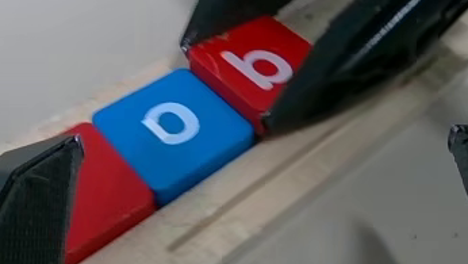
The depth of the blue tile located at column 172, row 129 is 13 centimetres.
A grasp on the blue tile located at column 172, row 129 requires a jaw opening of about 3 centimetres.
The blue tile located at column 172, row 129 lies at a distance from the red block located at column 246, row 64 of about 3 centimetres.
